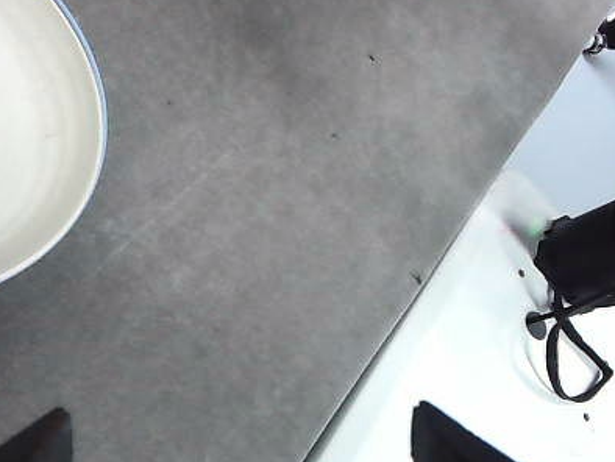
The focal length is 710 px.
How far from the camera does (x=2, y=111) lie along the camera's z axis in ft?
1.07

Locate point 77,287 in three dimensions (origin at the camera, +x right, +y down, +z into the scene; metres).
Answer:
(-0.109, 0.027, 0.327)

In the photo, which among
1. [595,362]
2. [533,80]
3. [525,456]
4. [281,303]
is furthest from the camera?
[533,80]

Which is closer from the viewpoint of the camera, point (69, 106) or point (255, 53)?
point (69, 106)

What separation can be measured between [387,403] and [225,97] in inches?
7.90

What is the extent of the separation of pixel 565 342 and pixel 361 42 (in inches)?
9.98

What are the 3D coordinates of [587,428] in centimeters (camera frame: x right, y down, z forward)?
(18.9, 13.4, 49.7)

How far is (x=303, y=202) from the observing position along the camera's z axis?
42.4 centimetres

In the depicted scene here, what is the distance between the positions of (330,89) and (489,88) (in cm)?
16.2

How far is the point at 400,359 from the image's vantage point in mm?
424

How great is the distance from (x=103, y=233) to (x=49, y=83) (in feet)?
0.26

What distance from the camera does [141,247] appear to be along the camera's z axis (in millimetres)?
353

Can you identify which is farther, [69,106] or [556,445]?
[556,445]

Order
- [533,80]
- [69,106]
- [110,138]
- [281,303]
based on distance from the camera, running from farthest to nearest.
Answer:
[533,80]
[281,303]
[110,138]
[69,106]

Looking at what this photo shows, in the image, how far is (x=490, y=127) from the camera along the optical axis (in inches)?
21.86

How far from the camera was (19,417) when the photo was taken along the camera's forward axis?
11.50 inches

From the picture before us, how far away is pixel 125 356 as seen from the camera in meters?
0.33

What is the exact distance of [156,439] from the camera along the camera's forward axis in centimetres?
32.3

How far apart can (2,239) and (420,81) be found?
33.2 centimetres

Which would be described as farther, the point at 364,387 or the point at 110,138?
the point at 364,387

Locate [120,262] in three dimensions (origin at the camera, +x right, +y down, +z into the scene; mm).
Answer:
(-92, 16, 344)

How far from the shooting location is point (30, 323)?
1.014ft

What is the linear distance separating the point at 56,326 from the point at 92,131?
0.299ft
